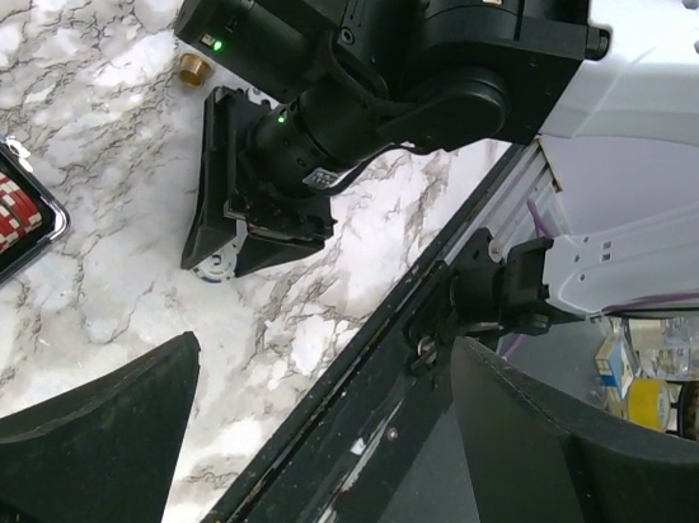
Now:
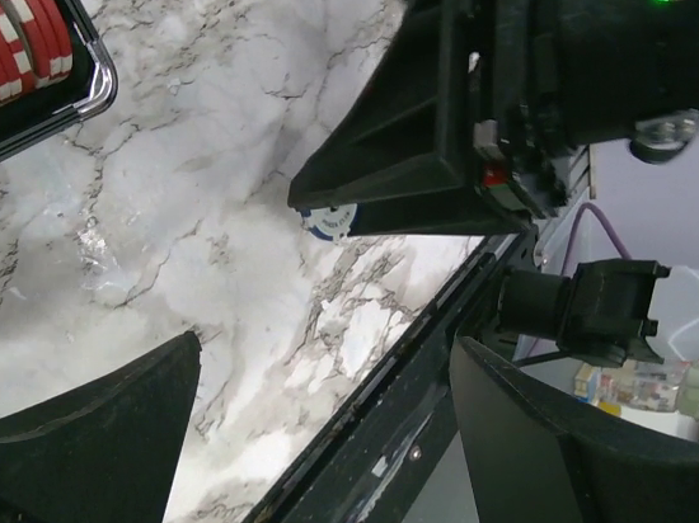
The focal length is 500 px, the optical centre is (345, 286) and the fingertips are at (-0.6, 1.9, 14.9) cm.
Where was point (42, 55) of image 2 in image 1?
[23, 217]
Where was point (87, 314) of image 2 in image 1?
[87, 349]
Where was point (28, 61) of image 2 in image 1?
[17, 222]
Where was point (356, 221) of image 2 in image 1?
[238, 263]
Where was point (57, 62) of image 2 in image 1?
[32, 218]
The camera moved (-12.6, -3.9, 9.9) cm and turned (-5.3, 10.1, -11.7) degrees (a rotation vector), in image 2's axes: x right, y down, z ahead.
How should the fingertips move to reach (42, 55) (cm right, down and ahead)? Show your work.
Match in image 1: (23, 217)
Lens distortion: small
Without the rotation = (23, 217) rotated by (5.3, -10.1, 11.7) degrees = (-99, 70)
Shift in x = -99 − 42 = -141 px
Pixels from centre = -99 − 345 = -444 px
Depth = (focal length × move right − pixels from centre × move ahead) ÷ shift = (500 × (-12.6) − (-444) × 9.9) ÷ (-141) = (-6300 − (-4395.6)) ÷ (-141) = -1904.4 ÷ (-141) = 13.5 cm
Right of the camera ≈ -8.3 cm
Down from the camera ≈ -6.4 cm
Offset = (right, down, depth) − fingertips = (-8.3, -6.4, 13.5) − (-0.6, 1.9, 14.9) = (-7.7, -8.3, -1.4) cm
Between the fingers? no
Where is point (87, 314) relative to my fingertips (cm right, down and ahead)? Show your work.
Match in image 1: (87, 349)
Lens distortion: small
Without the rotation = (87, 349) rotated by (5.3, -10.1, 11.7) degrees = (-40, 238)
Shift in x = -40 − 87 = -127 px
Pixels from centre = -40 − 345 = -385 px
Depth = (focal length × move right − pixels from centre × move ahead) ÷ shift = (500 × (-12.6) − (-385) × 9.9) ÷ (-127) = (-6300 − (-3811.5)) ÷ (-127) = -2488.5 ÷ (-127) = 19.6 cm
Right of the camera = (x − centre x) × depth ÷ focal length = (87 − 345) × 19.6 ÷ 500 = -10.1 cm
Down from the camera = (y − centre y) × depth ÷ focal length = (314 − 286) × 19.6 ÷ 500 = 1.1 cm
Offset = (right, down, depth) − fingertips = (-10.1, 1.1, 19.6) − (-0.6, 1.9, 14.9) = (-9.5, -0.8, 4.7) cm
Between the fingers? no
